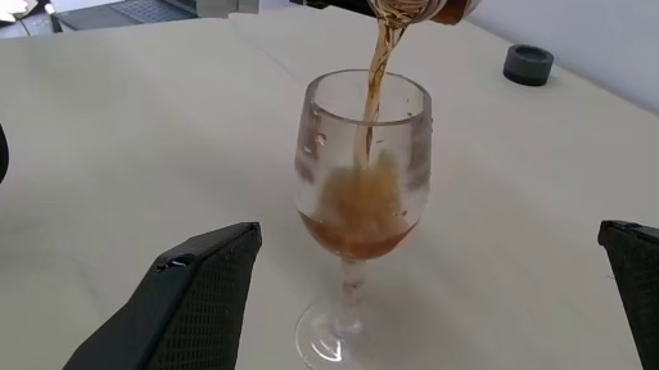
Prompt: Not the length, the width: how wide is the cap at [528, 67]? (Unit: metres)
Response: 0.058 m

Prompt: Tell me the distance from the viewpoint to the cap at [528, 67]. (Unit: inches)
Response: 26.2 in

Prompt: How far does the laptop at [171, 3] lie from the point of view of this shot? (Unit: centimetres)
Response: 111.7 cm

